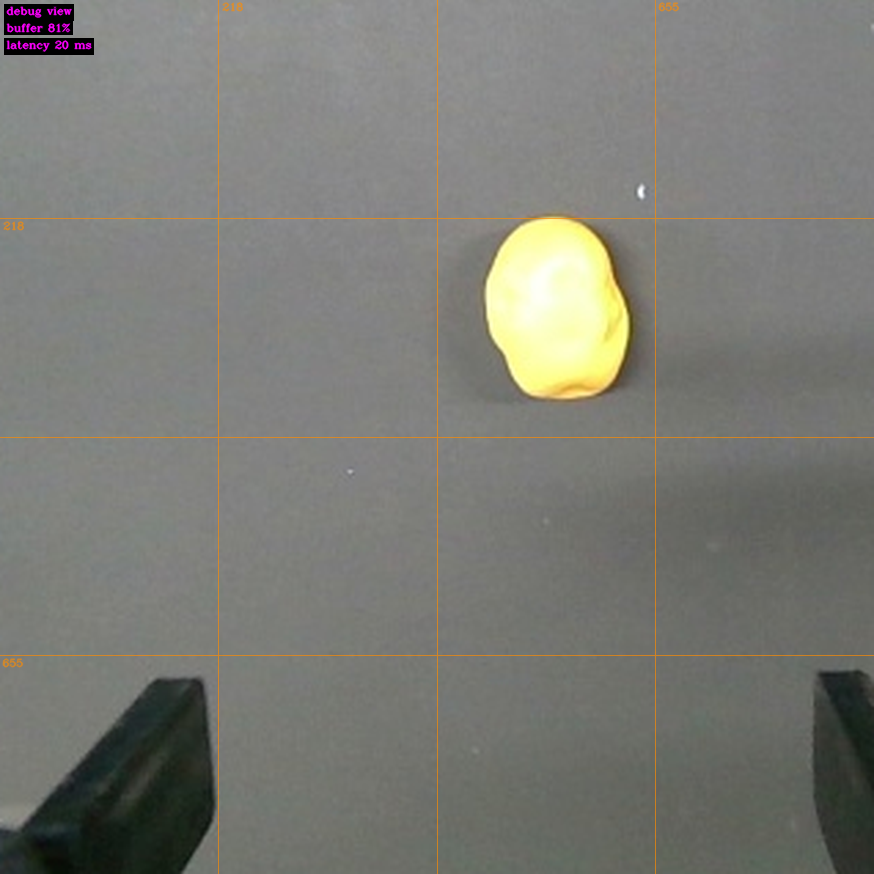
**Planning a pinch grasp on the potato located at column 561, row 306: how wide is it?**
7.1 centimeters

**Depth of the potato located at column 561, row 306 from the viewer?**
51.5 centimeters

